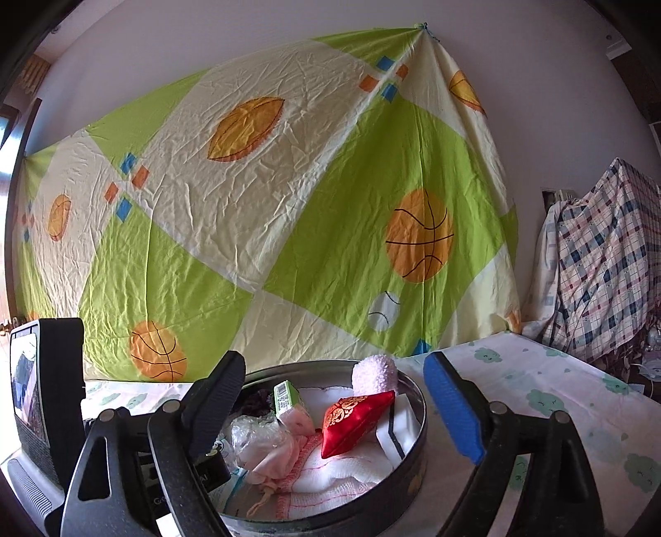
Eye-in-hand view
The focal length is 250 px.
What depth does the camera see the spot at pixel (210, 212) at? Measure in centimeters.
38.2 cm
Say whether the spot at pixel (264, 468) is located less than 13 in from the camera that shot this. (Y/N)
Y
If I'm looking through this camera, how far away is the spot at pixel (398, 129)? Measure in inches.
15.9 in
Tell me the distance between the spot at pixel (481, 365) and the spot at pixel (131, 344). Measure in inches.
26.3 in
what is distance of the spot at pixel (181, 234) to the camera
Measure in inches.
15.0 in
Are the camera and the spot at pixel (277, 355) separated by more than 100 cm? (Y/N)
N
